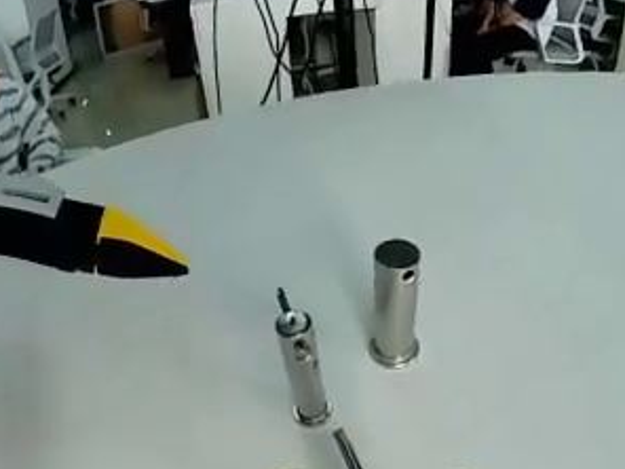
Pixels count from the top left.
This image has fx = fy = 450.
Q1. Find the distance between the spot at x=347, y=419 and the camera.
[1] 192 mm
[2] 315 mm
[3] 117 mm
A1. [1]

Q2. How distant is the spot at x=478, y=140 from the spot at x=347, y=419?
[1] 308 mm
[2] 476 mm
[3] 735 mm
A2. [1]

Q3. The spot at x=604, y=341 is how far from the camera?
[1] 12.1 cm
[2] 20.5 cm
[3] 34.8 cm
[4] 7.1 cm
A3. [2]

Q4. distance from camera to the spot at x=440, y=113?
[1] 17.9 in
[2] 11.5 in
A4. [1]

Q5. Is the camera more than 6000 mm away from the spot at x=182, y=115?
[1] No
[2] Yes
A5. [1]

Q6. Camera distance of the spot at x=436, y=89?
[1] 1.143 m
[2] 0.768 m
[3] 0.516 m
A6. [3]

